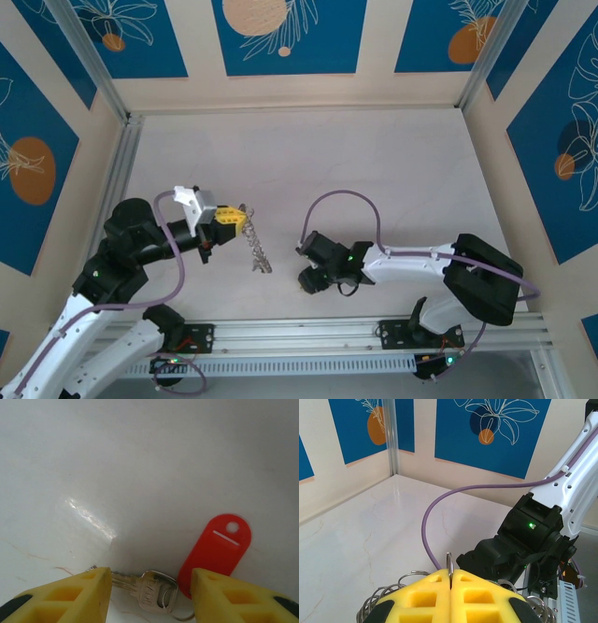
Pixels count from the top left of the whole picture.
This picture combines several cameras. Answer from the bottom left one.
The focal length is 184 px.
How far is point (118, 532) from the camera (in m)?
0.102
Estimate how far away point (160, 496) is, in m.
0.096
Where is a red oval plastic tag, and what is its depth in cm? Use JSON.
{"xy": [217, 549], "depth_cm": 9.2}
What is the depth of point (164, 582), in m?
0.099
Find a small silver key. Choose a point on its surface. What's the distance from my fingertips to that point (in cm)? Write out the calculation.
Where the fingertips would meet: pixel (151, 576), depth ≈ 9.4 cm
Small silver key: pixel (148, 591), depth ≈ 10.0 cm
Forward = object depth - fingertip depth = 10.0 - 9.4 = 0.6 cm
Right of the fingertips ≈ -0.1 cm
Down from the fingertips ≈ 1.0 cm
Total distance = √(forward² + right² + down²) = √(0.6² + (-0.1)² + 1.0²) = 1.2 cm
